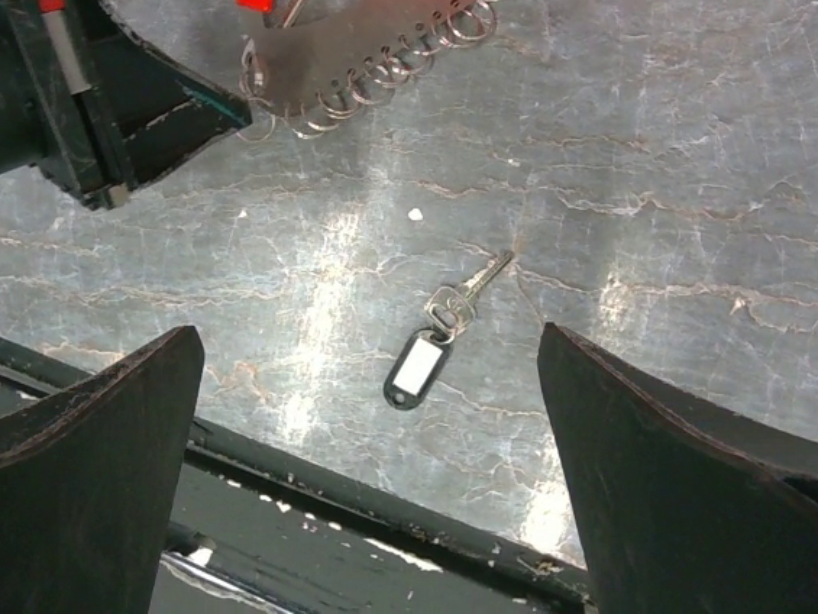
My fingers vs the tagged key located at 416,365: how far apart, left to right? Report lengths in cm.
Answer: 2.3 to the right
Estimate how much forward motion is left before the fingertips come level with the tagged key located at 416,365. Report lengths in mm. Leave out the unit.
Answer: 86
